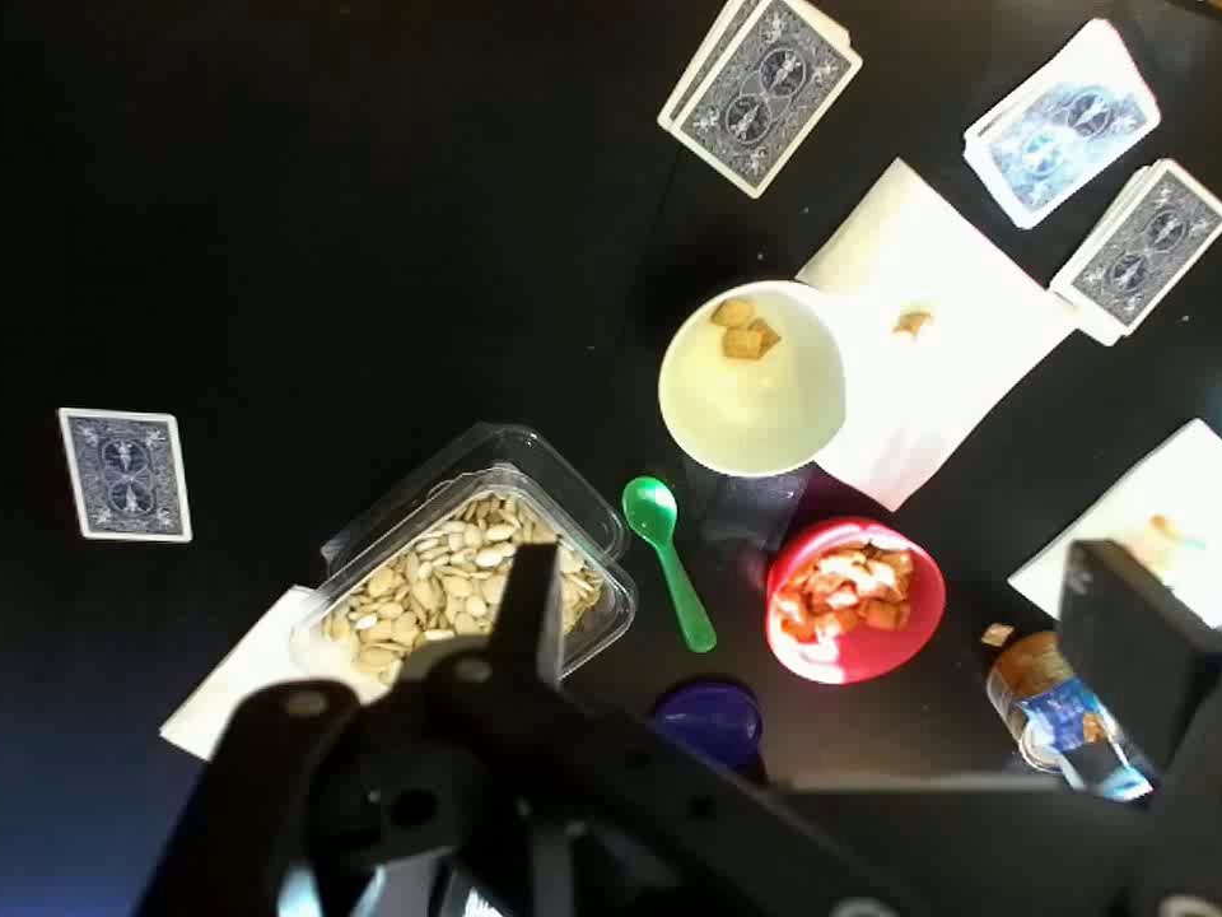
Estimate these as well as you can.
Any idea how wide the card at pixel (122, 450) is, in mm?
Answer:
It's about 68mm across.
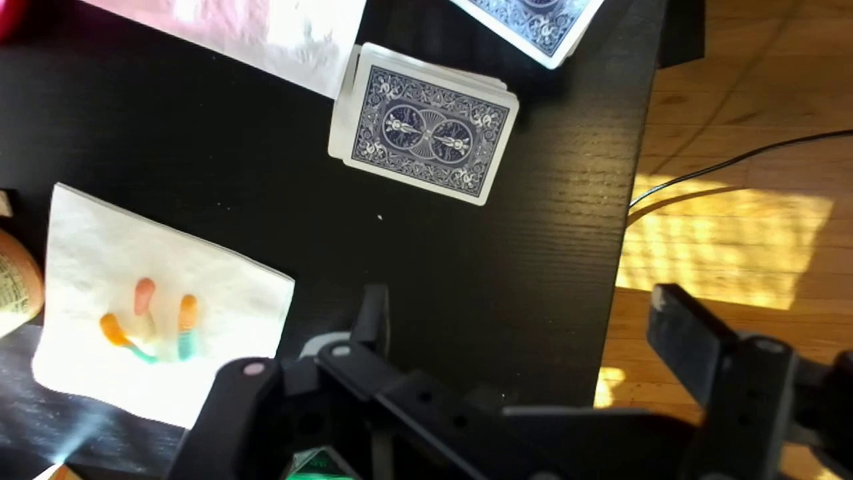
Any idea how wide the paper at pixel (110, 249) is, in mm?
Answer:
It's about 170mm across.
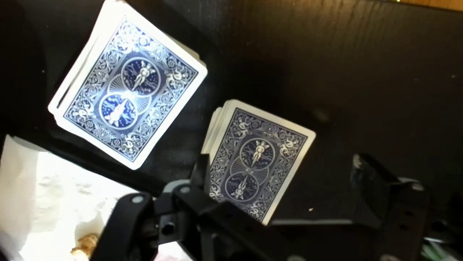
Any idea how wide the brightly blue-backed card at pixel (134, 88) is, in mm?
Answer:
It's about 64mm across.
